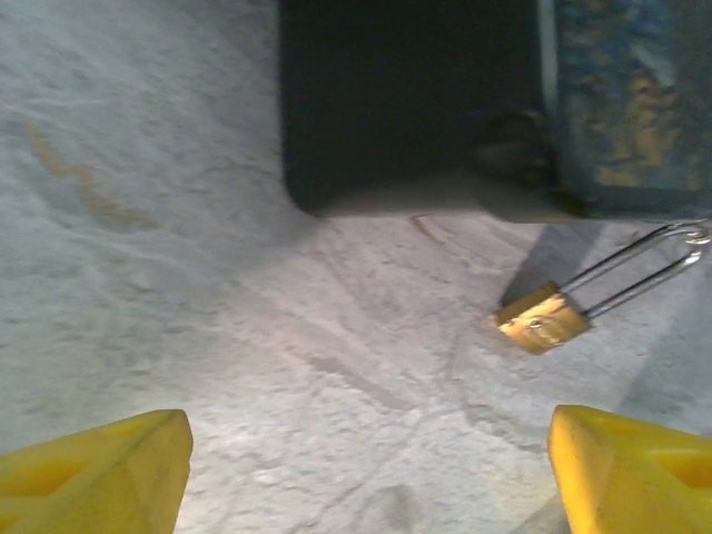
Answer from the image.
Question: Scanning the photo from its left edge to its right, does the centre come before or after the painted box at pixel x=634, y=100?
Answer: before

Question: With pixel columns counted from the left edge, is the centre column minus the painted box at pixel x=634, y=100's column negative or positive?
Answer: negative

